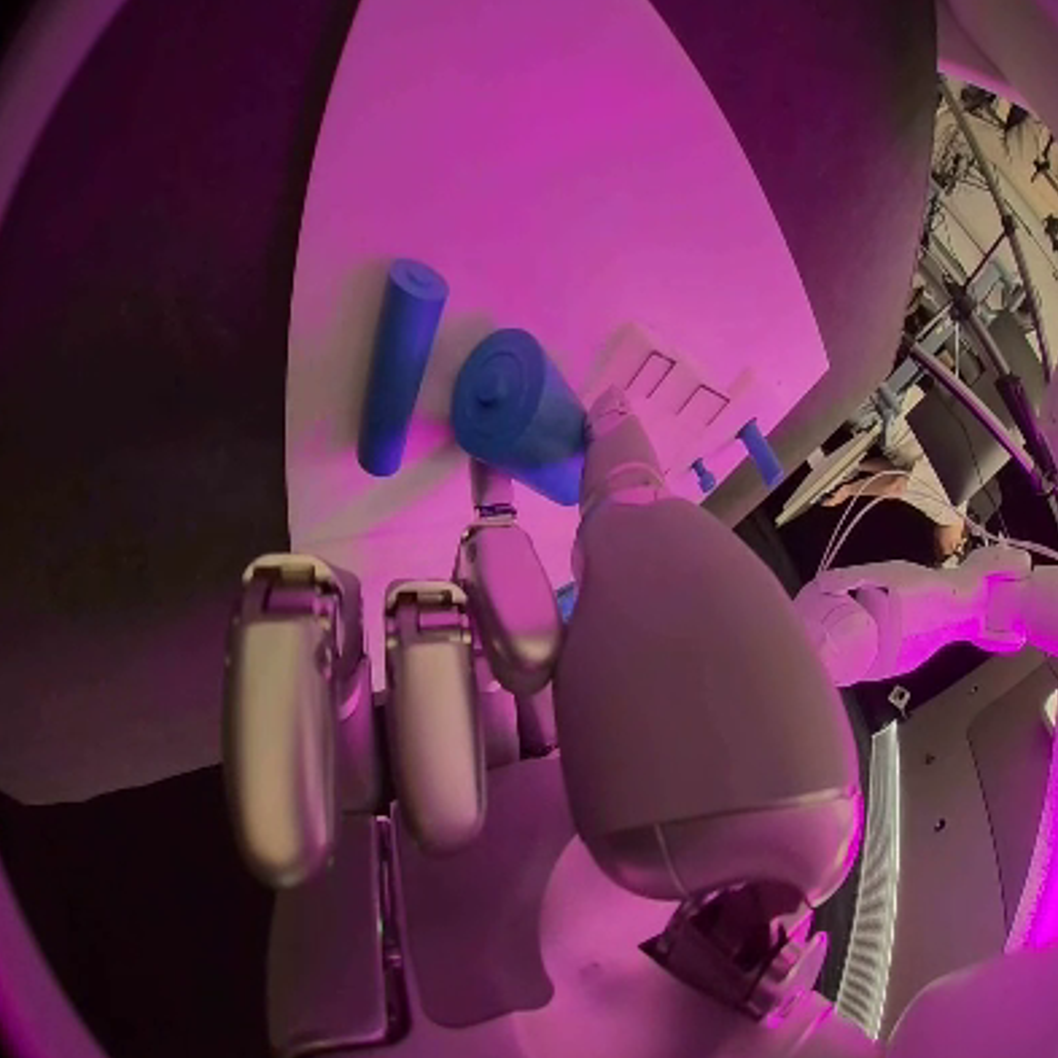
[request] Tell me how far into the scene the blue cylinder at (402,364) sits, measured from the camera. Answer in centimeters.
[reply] 8.3
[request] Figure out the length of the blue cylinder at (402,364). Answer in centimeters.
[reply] 5.4
